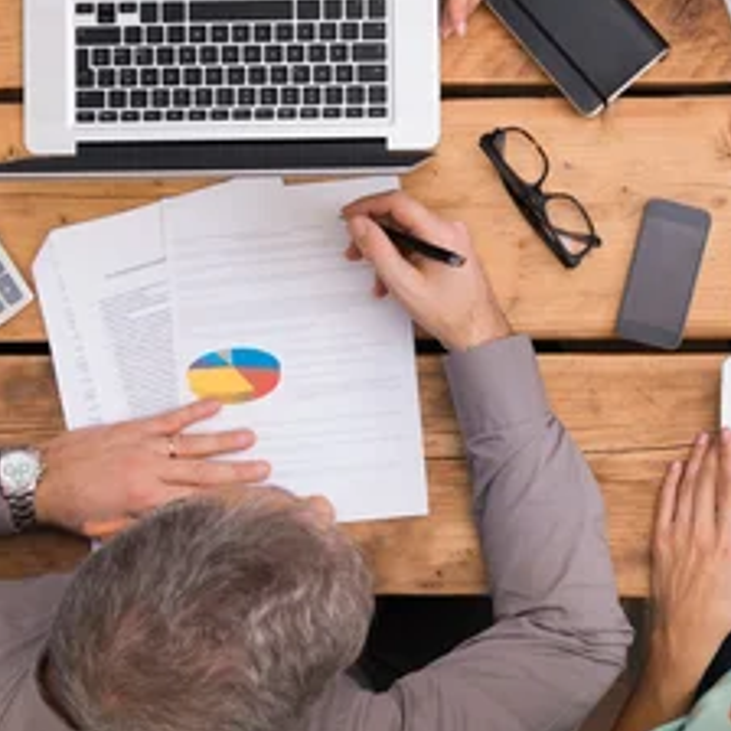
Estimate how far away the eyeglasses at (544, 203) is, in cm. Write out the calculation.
Edges: (493, 127), (585, 259)
True span across the line of sight ≈ 15.3 cm
Span in pixels = sqrt((585 - 493)^2 + (259 - 127)^2) = 161 px
Focal length ≈ 1520 px
Distance from the camera = focal length * true span / span in pixels = 1520 * 15.3 / 161 = 144.4 cm
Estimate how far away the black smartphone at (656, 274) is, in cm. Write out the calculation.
Edges: (680, 202), (645, 348)
True span across the line of sight ≈ 14.1 cm
Span in pixels = sqrt((680 - 645)^2 + (348 - 202)^2) = 150 px
Distance from the camera = focal length * true span / span in pixels = 1520 * 14.1 / 150 = 142.9 cm
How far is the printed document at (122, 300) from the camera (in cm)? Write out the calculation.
Edges: (96, 219), (132, 419)
True span across the line of sight ≈ 19.7 cm
Span in pixels = sqrt((132 - 96)^2 + (419 - 219)^2) = 203 px
Distance from the camera = focal length * true span / span in pixels = 1520 * 19.7 / 203 = 147.5 cm
